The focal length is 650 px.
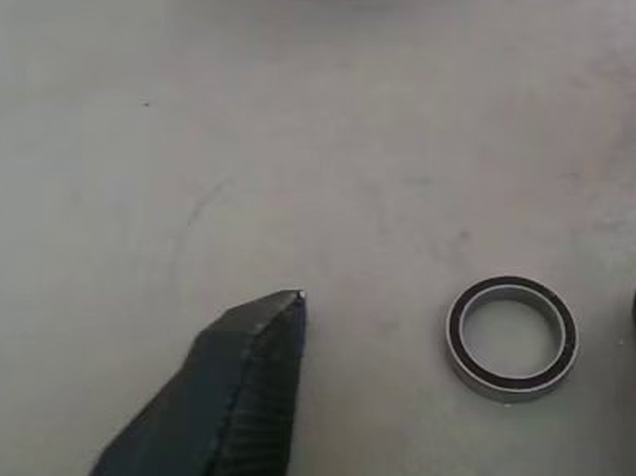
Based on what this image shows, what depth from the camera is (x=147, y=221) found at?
4.84 inches

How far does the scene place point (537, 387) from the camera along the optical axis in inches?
3.62

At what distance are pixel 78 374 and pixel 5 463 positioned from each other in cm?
1.5

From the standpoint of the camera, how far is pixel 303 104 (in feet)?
0.46

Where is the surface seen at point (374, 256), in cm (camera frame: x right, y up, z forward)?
(1.0, -0.3, 11.3)

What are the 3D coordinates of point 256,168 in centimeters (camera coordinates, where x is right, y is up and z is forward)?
(-1.2, 1.3, 12.9)

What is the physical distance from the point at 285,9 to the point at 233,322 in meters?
0.10

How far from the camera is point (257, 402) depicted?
0.08m

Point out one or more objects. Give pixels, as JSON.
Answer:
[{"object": "tiny metal ring", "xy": [511, 338]}]

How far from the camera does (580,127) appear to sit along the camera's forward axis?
127 millimetres

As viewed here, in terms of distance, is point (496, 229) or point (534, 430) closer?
point (534, 430)

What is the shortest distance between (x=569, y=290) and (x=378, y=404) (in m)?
0.04

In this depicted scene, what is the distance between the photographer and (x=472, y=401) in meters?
0.10

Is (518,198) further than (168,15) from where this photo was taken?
No

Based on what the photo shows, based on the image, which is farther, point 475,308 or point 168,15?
point 168,15

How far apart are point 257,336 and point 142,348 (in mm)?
32

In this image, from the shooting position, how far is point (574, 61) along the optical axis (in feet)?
0.46

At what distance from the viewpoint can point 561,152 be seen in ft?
0.41
